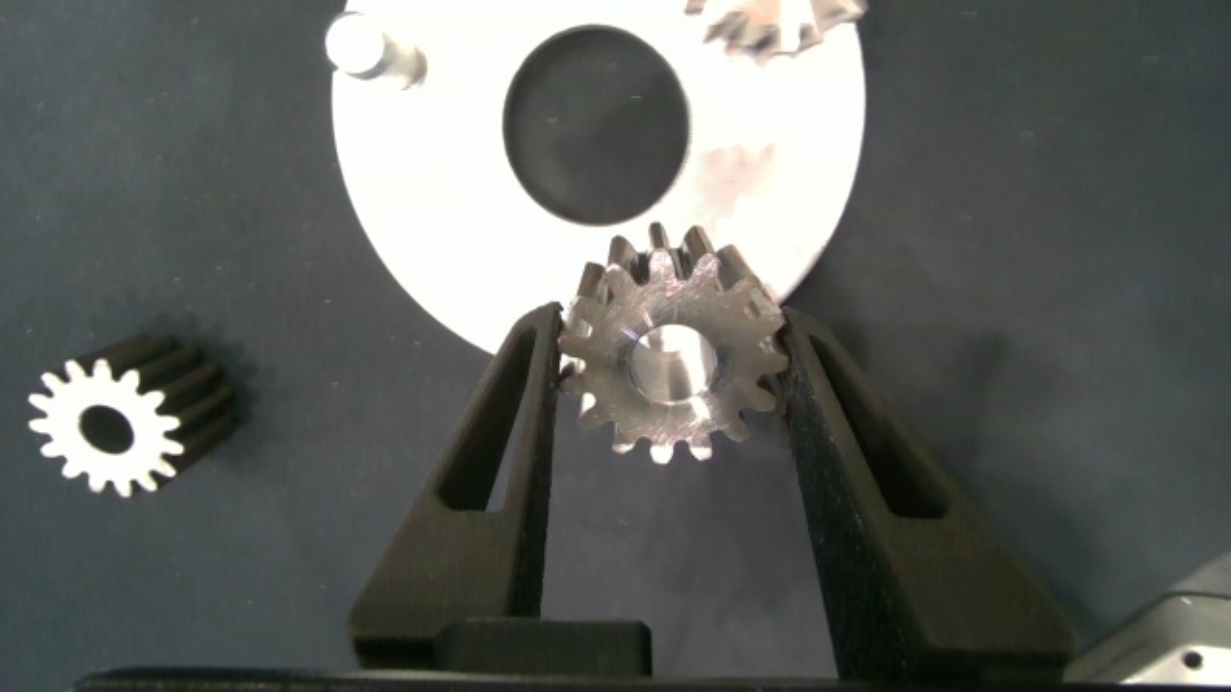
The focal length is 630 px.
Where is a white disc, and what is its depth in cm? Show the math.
Position in the image: (485, 256)
Endpoints: (345, 175), (853, 175)
Apparent span = 853 - 345 = 508 px
Physical span ~ 13.7 cm
Depth = focal length * physical span / apparent span = 630 * 13.7 / 508 = 17.0 cm
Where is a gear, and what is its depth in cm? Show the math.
Position in the image: (674, 320)
Endpoints: (569, 311), (767, 374)
Apparent span = sqrt((767 - 569)**2 + (374 - 311)**2) = 208 px
Physical span ~ 3.7 cm
Depth = focal length * physical span / apparent span = 630 * 3.7 / 208 = 11.2 cm
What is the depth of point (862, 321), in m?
0.185
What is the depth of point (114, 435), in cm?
17.4
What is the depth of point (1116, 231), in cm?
17.7
